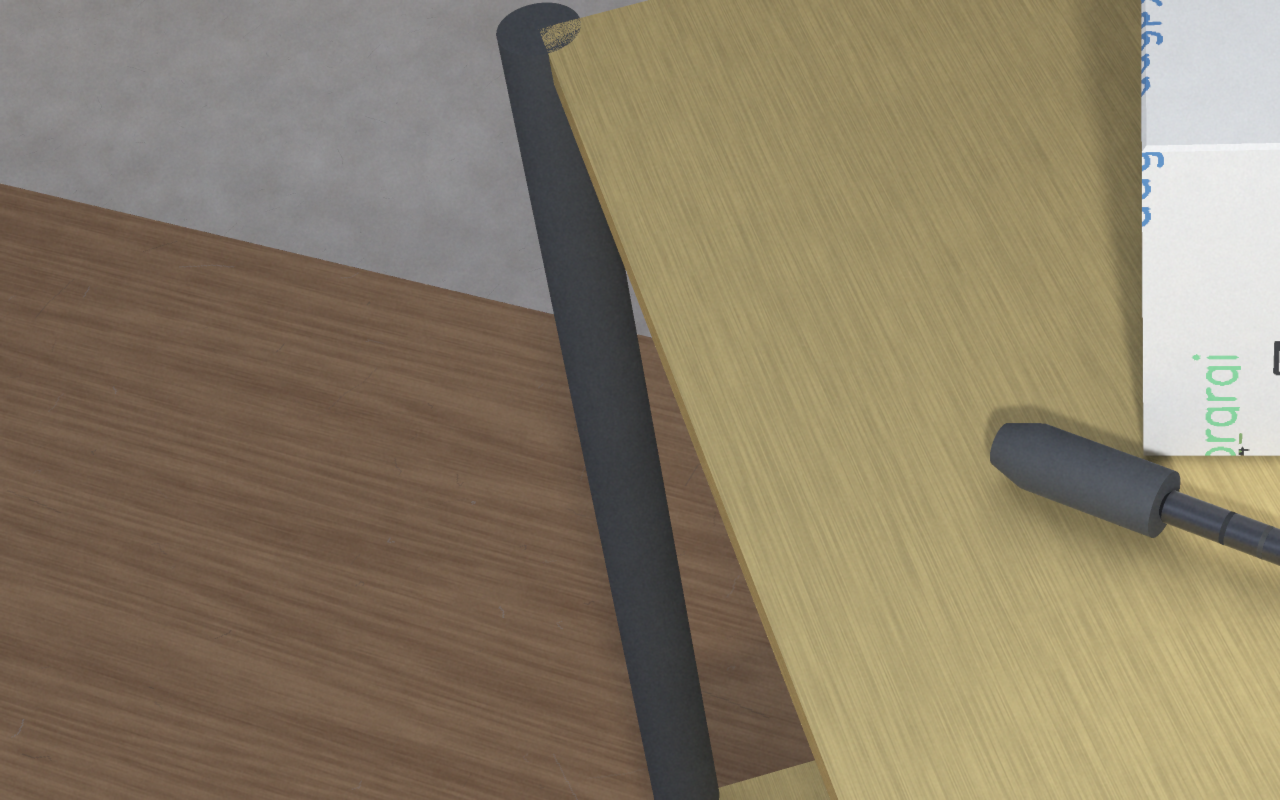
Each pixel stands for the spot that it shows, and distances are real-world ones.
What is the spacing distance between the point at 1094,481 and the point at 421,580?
2.849 ft

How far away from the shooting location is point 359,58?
9.347ft

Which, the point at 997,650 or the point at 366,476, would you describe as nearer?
the point at 997,650

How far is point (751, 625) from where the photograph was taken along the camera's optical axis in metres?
1.320

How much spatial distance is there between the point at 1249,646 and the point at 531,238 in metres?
2.132

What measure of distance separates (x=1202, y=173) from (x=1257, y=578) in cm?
7.8

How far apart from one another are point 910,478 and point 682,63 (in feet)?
0.470

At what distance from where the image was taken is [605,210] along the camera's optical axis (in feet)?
2.038

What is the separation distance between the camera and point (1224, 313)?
512 millimetres

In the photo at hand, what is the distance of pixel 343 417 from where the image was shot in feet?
4.774

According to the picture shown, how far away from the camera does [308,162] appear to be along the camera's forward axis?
2741mm

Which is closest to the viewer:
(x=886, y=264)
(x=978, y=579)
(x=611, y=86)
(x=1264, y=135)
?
(x=1264, y=135)

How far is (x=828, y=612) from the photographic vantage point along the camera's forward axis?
1.718 ft

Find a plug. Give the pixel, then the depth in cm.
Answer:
(1120, 488), 52.0 cm

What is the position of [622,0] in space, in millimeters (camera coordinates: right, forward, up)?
(-18, 2861, 405)

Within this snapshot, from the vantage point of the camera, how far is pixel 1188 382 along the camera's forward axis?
1.723ft

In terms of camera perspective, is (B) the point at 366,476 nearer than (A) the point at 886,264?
No

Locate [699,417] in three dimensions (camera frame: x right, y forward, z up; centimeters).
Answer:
(1.2, 56.4, -0.4)
